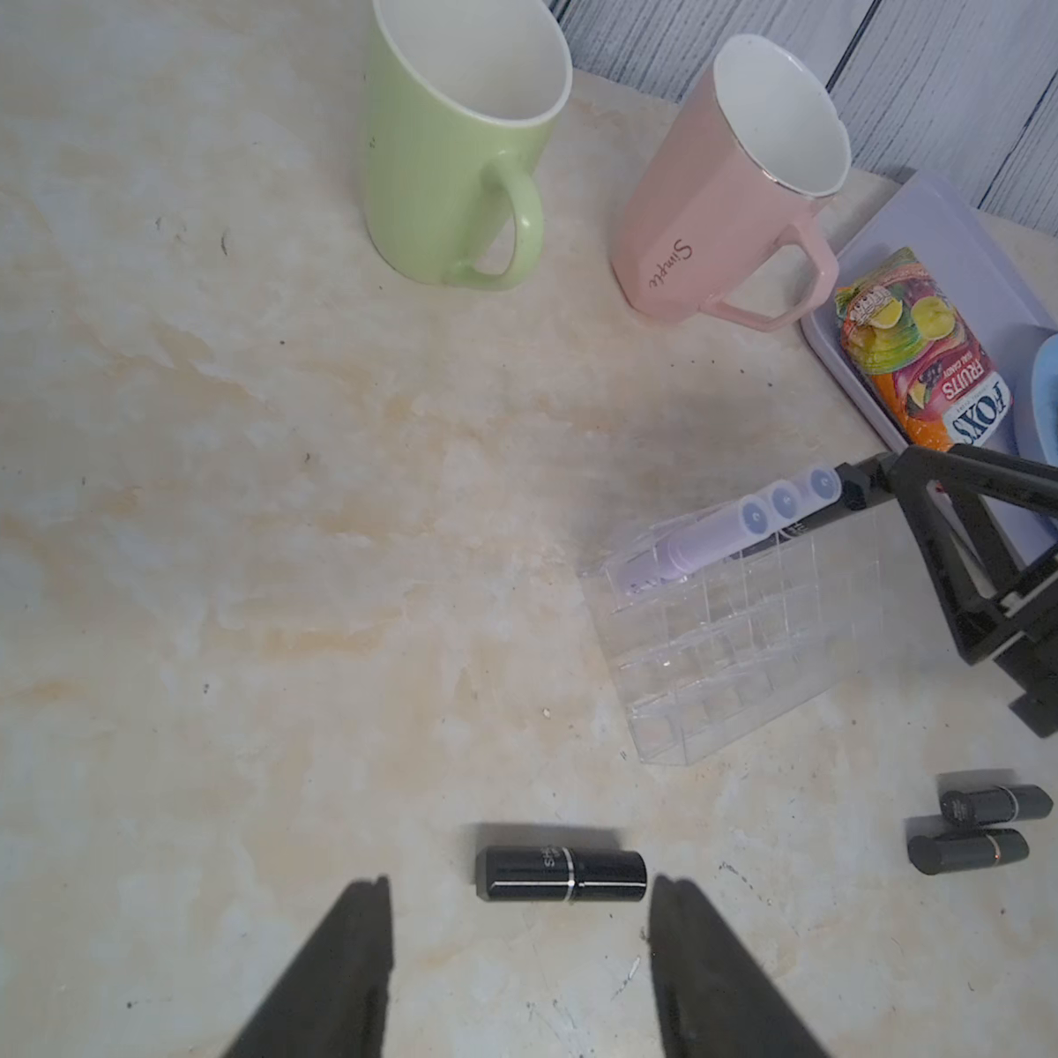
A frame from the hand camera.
Q: Which edge of the photo, right or left, is the pink ceramic mug nearer to?
[A] left
[B] right
A: [B]
Q: A card covers exactly one half of the image, right or left. Which half must it be if the part of the colourful candy bag at (910, 343) is showing?
[A] left
[B] right
A: [A]
